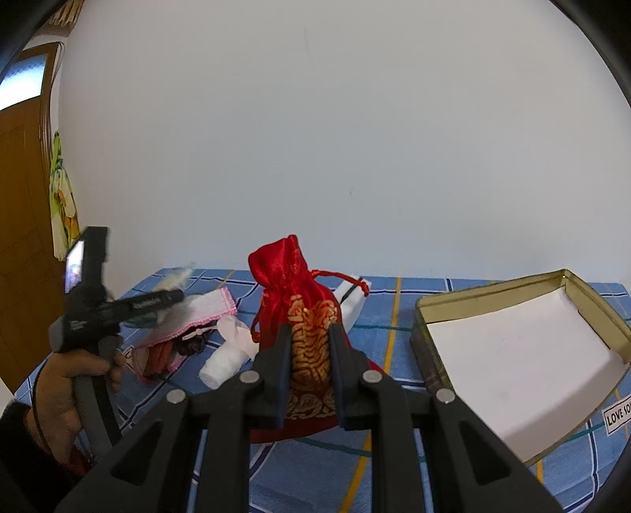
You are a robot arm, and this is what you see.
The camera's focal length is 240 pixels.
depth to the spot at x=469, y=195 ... 28.2cm
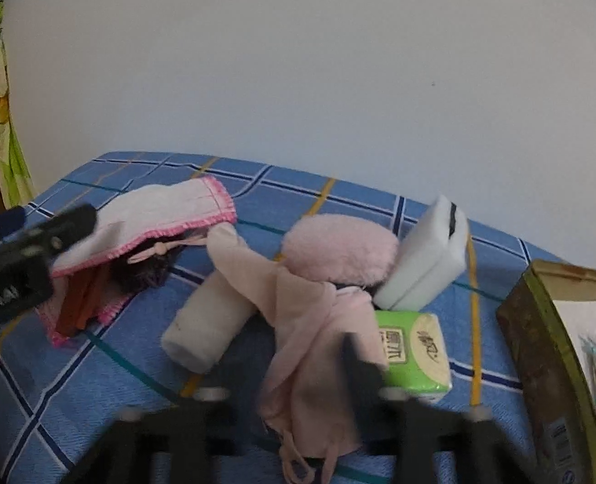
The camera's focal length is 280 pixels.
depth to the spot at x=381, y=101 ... 27.9cm
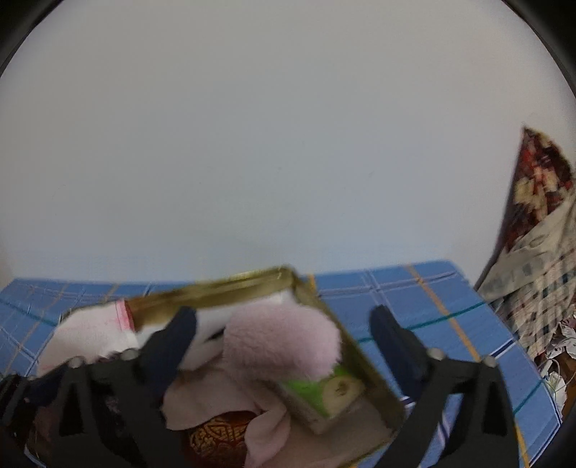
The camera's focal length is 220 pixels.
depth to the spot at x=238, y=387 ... 11.0cm
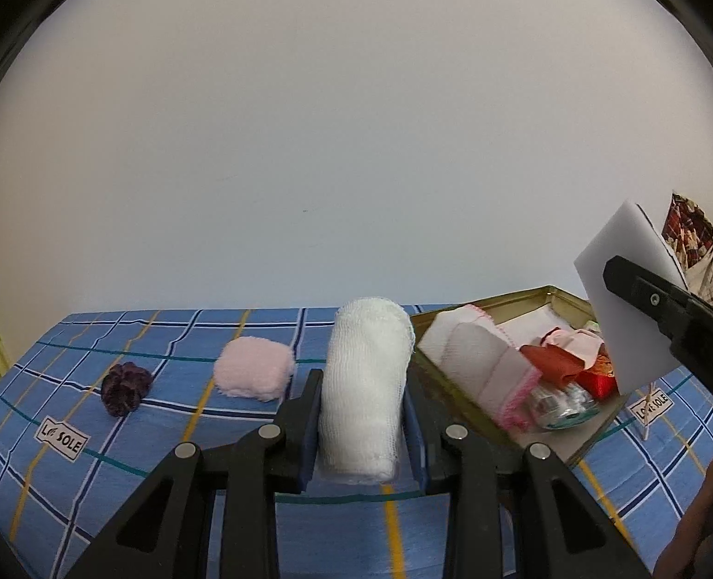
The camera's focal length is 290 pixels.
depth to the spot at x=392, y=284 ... 40.1cm
